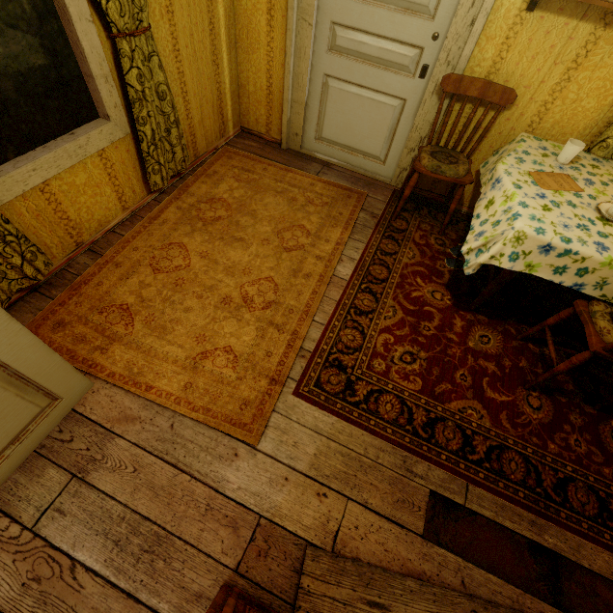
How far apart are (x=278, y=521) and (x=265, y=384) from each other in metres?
0.71

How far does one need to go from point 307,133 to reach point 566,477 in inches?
143

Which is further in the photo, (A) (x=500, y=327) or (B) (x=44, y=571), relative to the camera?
(A) (x=500, y=327)

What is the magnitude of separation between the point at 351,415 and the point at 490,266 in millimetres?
1665

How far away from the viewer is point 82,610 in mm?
1298

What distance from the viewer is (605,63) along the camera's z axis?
83.1 inches

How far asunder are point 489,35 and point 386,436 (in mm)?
2898

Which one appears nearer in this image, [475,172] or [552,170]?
[552,170]

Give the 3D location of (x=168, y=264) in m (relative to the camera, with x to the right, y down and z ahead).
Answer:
(-1.06, -0.33, 2.38)

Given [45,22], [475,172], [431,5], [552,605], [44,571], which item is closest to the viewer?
[44,571]

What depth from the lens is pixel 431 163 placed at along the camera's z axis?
8.29ft

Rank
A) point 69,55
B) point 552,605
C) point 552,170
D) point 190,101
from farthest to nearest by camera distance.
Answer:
point 190,101
point 552,170
point 69,55
point 552,605

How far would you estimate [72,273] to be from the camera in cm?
225

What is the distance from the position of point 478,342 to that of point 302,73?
2.87 metres

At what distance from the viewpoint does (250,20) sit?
110 inches

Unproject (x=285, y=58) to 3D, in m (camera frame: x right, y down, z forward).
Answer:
(-0.20, -2.28, 2.85)

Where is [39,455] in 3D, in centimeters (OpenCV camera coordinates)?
(-138, 77, 159)

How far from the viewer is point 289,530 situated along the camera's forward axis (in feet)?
5.03

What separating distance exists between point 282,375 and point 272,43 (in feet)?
9.82

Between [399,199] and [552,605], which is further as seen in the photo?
[399,199]

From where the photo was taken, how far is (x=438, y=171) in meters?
2.51

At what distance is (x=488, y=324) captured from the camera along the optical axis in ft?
7.89

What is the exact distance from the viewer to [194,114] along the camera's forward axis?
286cm
